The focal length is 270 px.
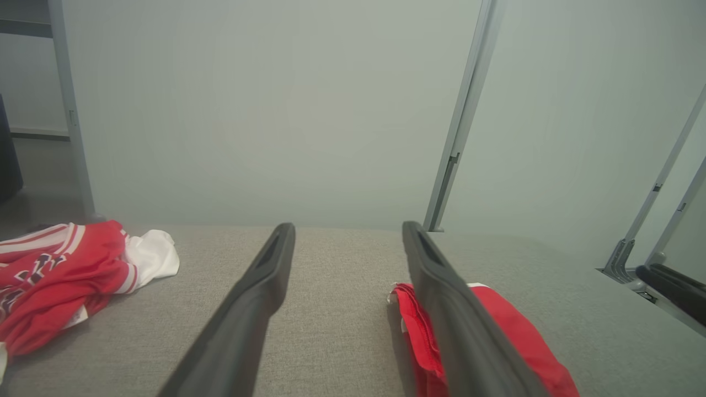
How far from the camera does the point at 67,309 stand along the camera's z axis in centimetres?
22.0

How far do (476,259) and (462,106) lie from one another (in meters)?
0.51

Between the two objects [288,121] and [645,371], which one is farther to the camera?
[288,121]

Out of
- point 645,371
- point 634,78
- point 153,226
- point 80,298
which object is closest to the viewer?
point 80,298

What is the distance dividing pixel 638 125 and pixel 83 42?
1661 mm

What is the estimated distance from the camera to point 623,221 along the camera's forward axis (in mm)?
1131

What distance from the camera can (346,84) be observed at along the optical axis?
688 mm

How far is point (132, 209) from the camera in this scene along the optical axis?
2.293ft

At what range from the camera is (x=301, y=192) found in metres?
0.78

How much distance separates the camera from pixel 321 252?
422 millimetres

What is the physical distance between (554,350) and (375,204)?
1.952ft

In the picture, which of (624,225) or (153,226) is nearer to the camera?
(153,226)

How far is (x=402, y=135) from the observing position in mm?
774

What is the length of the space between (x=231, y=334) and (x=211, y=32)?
728 millimetres

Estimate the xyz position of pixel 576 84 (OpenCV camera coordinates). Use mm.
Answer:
(703, -394, 816)

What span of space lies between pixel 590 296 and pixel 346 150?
605 mm

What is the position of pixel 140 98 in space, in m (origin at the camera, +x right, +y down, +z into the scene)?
(-0.483, -0.257, 0.605)

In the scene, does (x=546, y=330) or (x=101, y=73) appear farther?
(x=101, y=73)

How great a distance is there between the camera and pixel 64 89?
1.853 ft

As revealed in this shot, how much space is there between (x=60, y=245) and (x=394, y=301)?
1.263 ft

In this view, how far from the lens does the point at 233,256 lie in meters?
0.38

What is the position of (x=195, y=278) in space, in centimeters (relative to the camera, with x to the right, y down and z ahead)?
(-18.8, 8.2, 32.4)

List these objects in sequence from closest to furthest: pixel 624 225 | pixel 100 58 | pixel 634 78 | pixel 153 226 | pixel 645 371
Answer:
pixel 645 371, pixel 153 226, pixel 100 58, pixel 634 78, pixel 624 225
